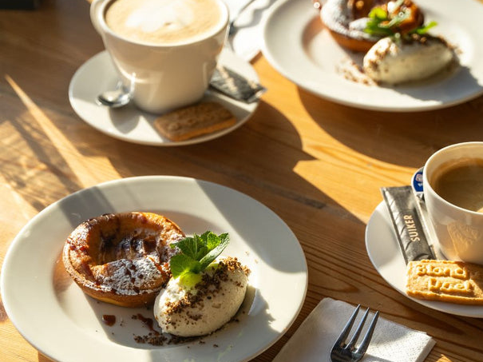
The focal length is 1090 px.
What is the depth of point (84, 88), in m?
0.937
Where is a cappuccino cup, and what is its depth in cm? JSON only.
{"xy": [162, 41], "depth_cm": 89.0}
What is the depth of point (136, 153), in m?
0.903
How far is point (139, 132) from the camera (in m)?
0.891
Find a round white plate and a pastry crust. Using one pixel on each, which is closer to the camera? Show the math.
Round white plate: at (437, 3), depth ≈ 107.5 cm
Pastry crust: at (121, 256), depth ≈ 77.1 cm
Comparison: 77.1 < 107.5
Closer: pastry crust
